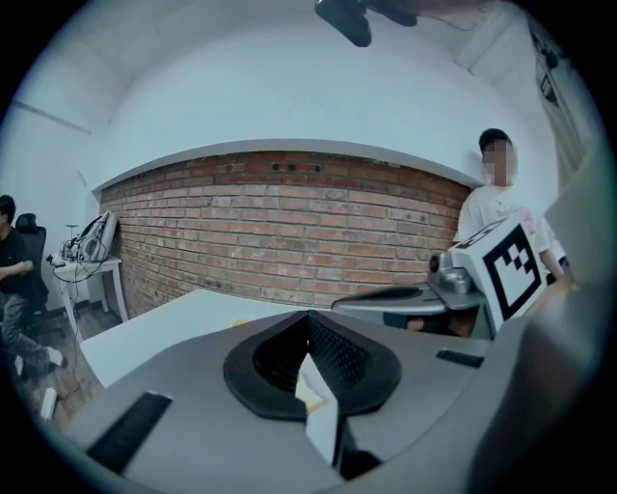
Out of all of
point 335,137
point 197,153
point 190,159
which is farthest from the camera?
point 190,159

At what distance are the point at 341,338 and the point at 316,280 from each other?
0.576m

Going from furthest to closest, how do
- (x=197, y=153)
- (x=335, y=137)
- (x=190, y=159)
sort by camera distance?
(x=190, y=159) > (x=197, y=153) > (x=335, y=137)

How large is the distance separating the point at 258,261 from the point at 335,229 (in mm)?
372

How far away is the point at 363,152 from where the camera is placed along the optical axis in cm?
51.6

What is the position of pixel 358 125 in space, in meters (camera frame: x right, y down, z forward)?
(0.190, -0.457, 0.449)

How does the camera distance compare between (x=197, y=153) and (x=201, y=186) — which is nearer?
(x=197, y=153)

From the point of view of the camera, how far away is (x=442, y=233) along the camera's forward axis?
0.592 meters

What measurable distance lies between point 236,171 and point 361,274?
766 mm

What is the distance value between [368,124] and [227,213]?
2.388 ft

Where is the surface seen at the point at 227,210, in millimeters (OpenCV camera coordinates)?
(-393, -166, 639)

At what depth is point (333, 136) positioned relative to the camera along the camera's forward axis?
460 millimetres

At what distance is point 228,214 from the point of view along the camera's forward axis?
2.099ft

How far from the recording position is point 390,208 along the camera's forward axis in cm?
60.2

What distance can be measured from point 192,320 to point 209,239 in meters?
0.398

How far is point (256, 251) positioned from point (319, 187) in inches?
15.79

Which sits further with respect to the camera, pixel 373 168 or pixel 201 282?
pixel 201 282

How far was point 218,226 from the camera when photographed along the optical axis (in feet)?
2.116

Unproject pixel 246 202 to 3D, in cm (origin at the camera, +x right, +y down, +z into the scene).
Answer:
(-29.0, -20.0, 63.3)

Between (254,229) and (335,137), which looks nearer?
(335,137)

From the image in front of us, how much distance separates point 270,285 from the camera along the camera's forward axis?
25.33 inches

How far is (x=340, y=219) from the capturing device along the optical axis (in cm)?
61.6

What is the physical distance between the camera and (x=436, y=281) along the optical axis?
0.357ft
